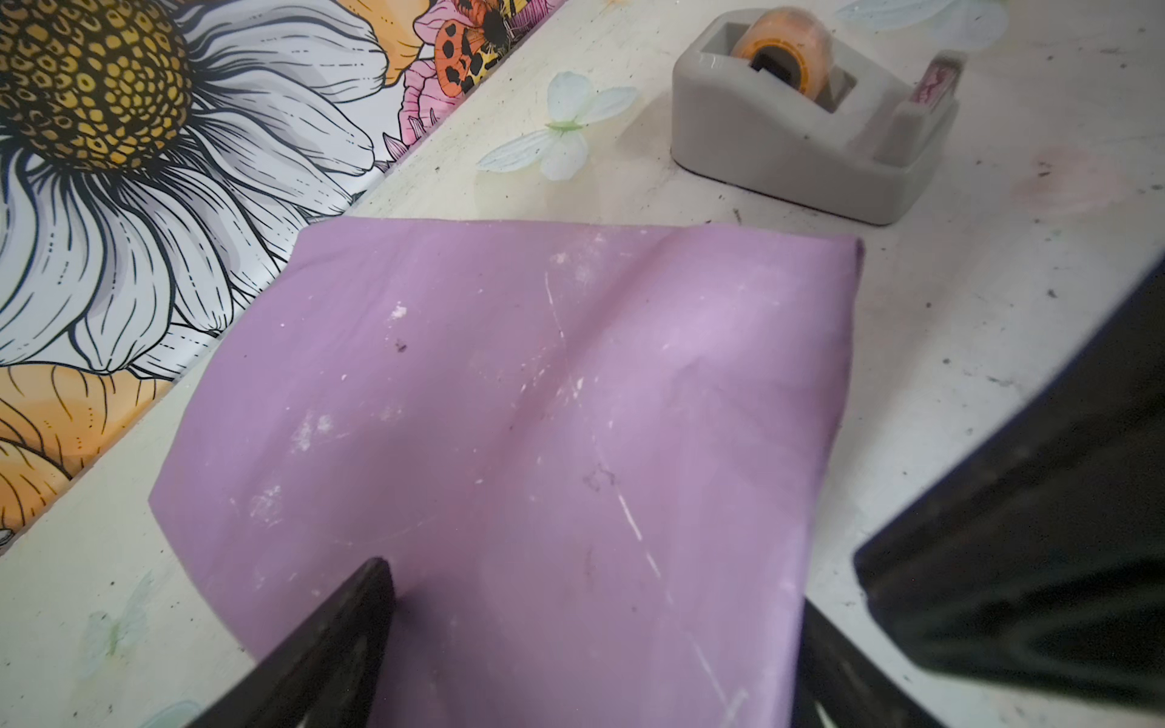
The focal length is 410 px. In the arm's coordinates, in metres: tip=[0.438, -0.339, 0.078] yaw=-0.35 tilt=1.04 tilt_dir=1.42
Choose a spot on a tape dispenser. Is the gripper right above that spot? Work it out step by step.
Tape dispenser: pixel (798, 122)
Spot straight below the gripper: (564, 587)
Gap right in the image: about 0.098 m
Gap up in the image: about 0.163 m
Image right, in the arm's axes = (cos(yaw), sin(yaw)) = (cos(-0.35), sin(-0.35)) = (0.939, -0.343)
Image up, in the arm's axes = (-sin(yaw), cos(yaw)) = (0.343, 0.939)
Move = gap right * image right + gap up * image up = 0.098 * (0.939, -0.343) + 0.163 * (0.343, 0.939) = (0.148, 0.119) m
New position = tip + move = (0.438, -0.339) + (0.148, 0.119) = (0.586, -0.220) m
Length of the move = sqrt(0.148^2 + 0.119^2) = 0.190 m
Lined up (within 0.02 m)? 0.190 >= 0.02, so no
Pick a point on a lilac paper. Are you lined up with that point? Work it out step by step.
Lilac paper: pixel (540, 411)
Spot straight below the gripper: (564, 587)
Gap right in the image: about -0.001 m
Gap up in the image: about 0.036 m
Image right, in the arm's axes = (cos(yaw), sin(yaw)) = (cos(-0.35), sin(-0.35)) = (0.939, -0.343)
Image up, in the arm's axes = (-sin(yaw), cos(yaw)) = (0.343, 0.939)
Move = gap right * image right + gap up * image up = -0.001 * (0.939, -0.343) + 0.036 * (0.343, 0.939) = (0.011, 0.034) m
New position = tip + move = (0.438, -0.339) + (0.011, 0.034) = (0.449, -0.305) m
Length of the move = sqrt(0.011^2 + 0.034^2) = 0.036 m
Lined up (within 0.02 m)? 0.036 >= 0.02, so no
